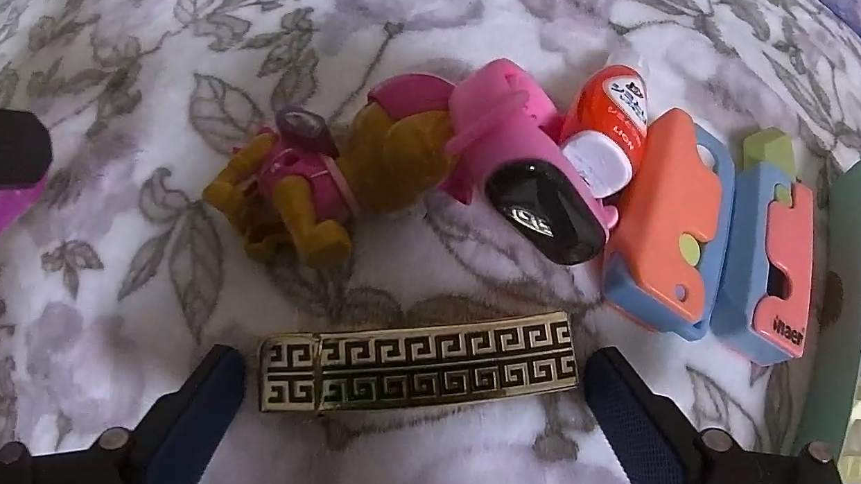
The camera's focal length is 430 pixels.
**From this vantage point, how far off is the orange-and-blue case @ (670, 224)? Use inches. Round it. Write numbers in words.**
four inches

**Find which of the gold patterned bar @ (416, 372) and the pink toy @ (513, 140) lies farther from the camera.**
the gold patterned bar

